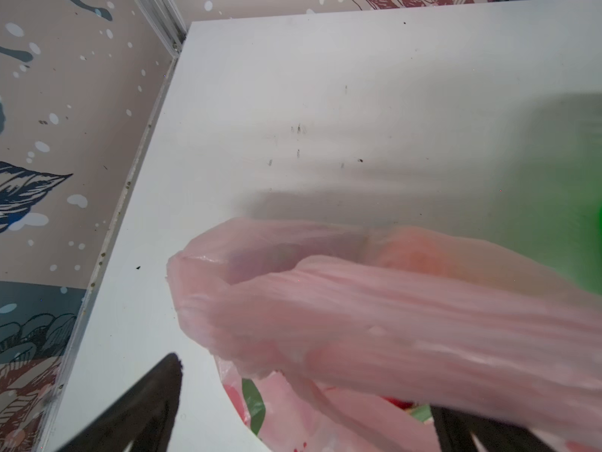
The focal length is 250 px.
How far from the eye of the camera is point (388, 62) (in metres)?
0.368

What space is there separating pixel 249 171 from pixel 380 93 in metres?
0.212

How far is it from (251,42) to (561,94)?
44.5 cm

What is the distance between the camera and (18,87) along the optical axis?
29.4 centimetres

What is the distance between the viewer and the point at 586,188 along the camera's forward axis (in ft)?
0.909

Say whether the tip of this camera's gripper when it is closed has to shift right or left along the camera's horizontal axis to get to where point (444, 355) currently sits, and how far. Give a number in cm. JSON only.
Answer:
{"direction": "right", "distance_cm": 7.7}

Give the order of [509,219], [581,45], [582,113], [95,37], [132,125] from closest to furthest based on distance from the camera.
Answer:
1. [509,219]
2. [582,113]
3. [581,45]
4. [95,37]
5. [132,125]

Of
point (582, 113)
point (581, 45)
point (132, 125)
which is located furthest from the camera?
point (132, 125)

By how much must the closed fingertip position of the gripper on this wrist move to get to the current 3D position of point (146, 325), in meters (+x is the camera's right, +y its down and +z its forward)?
(-0.189, 0.064, 0.218)

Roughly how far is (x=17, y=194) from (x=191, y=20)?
0.394 m

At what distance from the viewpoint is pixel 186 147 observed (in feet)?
1.254

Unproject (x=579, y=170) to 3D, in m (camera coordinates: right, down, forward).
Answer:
(0.313, -0.059, 0.284)

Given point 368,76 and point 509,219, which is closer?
point 509,219

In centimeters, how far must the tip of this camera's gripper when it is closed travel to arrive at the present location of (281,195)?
25.6

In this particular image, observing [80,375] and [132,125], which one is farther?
[132,125]

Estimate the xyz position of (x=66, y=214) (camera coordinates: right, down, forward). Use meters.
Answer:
(-0.329, -0.016, 0.357)

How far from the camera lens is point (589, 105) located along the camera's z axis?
0.995 ft

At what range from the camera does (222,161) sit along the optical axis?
1.197 ft

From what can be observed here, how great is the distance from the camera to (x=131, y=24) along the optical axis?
16.57 inches

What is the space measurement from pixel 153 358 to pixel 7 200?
0.792 feet

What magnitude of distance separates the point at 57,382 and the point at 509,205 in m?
0.625

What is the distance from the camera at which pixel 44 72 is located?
31.5 centimetres

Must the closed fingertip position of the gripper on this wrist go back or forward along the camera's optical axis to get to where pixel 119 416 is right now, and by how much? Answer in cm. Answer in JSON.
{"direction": "back", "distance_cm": 2.9}

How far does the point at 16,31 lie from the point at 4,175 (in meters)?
0.155

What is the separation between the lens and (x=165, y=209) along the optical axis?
357 millimetres

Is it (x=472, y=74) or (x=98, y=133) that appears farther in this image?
(x=98, y=133)

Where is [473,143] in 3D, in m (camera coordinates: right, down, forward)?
(0.214, -0.096, 0.313)
